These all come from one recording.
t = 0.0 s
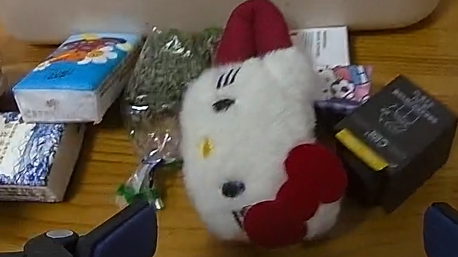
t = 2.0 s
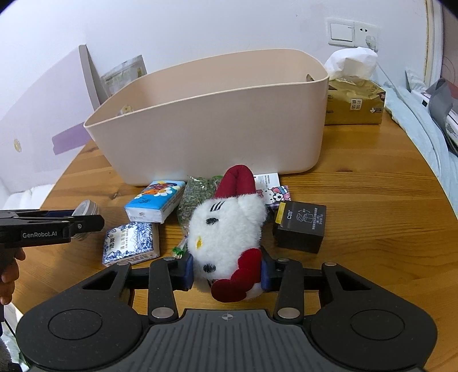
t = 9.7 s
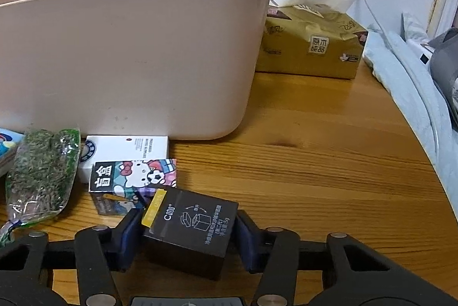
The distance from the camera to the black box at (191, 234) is 11.7 centimeters.
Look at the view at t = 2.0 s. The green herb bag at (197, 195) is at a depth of 21.0 centimeters.
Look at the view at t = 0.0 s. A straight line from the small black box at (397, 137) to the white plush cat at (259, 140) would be 5.3 centimeters long.
